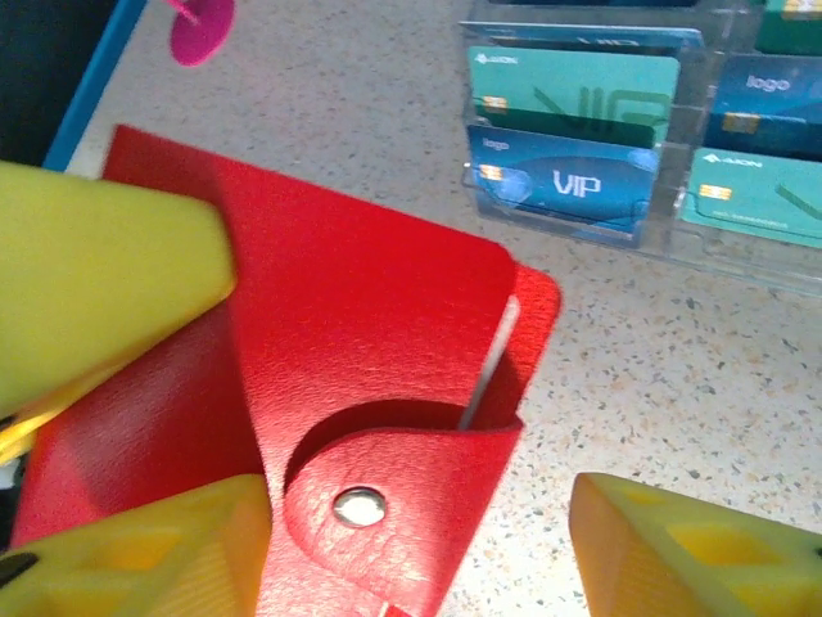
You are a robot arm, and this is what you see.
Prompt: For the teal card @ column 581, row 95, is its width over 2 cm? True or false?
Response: true

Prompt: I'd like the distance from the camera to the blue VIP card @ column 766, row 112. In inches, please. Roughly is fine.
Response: 7 in

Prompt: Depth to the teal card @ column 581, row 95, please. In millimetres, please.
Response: 206 mm

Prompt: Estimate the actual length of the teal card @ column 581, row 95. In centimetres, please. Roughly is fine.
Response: 8 cm

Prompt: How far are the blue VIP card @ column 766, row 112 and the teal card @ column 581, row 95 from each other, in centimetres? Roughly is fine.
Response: 7 cm

